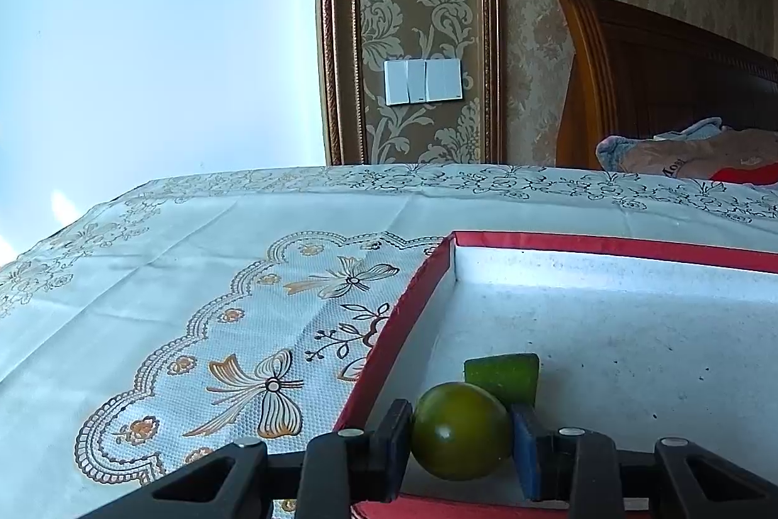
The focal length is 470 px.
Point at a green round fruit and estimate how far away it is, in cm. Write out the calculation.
Position in the image: (460, 425)
Edges: (461, 382), (461, 480)
Span in pixels = 480 - 382 = 98 px
Physical span ~ 3.0 cm
Distance = focal length * physical span / span in pixels = 470 * 3.0 / 98 = 14.4 cm
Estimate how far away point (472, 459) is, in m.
0.131
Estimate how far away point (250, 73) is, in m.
0.721
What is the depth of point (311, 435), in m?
0.191
